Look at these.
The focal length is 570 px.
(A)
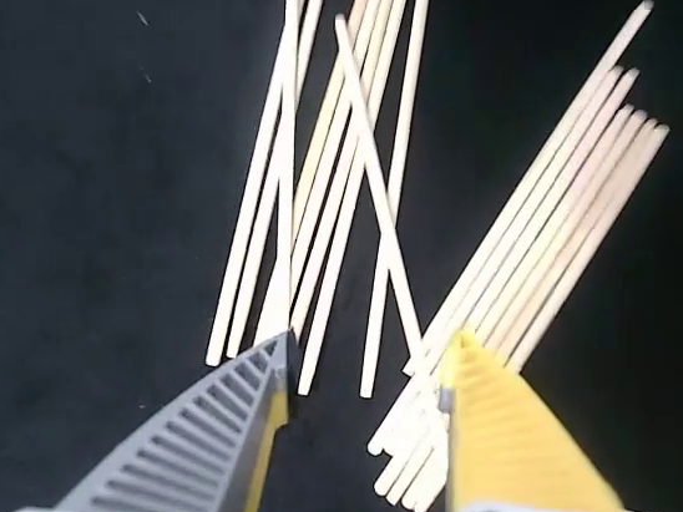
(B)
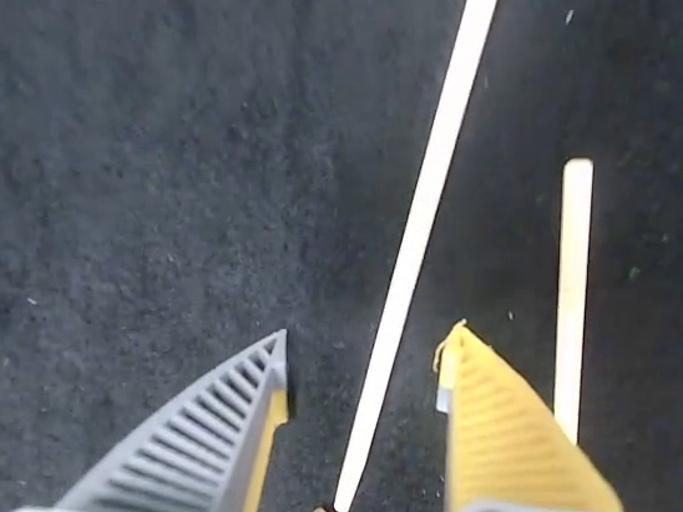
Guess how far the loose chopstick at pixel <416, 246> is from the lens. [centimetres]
Depth: 13.8 cm.
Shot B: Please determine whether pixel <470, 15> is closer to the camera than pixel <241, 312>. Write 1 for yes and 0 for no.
1
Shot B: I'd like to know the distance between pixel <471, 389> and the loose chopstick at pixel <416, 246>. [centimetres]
4.0 cm or so.
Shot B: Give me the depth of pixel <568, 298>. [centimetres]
14.2 cm or so.
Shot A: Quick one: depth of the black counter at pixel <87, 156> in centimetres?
It's roughly 23.7 cm from the lens.
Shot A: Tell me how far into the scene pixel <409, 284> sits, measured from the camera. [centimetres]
It's about 23.3 cm away.
